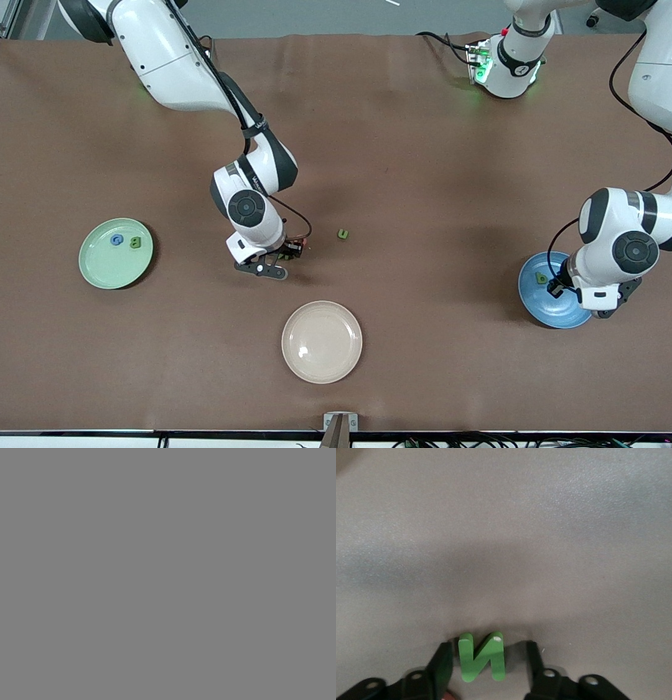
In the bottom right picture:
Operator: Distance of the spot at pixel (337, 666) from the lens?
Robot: The spot at pixel (337, 666) sits about 16.2 cm away.
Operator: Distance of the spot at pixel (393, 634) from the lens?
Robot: The spot at pixel (393, 634) sits about 15.7 cm away.
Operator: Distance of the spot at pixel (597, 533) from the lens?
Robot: The spot at pixel (597, 533) sits about 14.2 cm away.
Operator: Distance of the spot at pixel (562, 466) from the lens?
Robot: The spot at pixel (562, 466) sits about 13.5 cm away.
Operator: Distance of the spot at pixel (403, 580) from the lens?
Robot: The spot at pixel (403, 580) sits about 15.0 cm away.
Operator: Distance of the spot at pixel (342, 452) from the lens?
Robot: The spot at pixel (342, 452) sits about 13.6 cm away.
